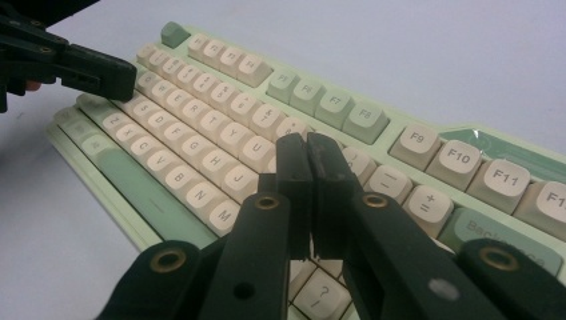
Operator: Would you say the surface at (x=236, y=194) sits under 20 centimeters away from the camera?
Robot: yes
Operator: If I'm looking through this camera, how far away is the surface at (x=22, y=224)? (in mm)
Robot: About 192 millimeters.
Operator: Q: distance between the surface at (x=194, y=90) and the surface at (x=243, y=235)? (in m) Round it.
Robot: Straight line: 0.15 meters.
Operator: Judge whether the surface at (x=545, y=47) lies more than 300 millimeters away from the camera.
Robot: no
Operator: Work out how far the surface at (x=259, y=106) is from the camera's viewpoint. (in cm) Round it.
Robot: It's 17 centimeters away.
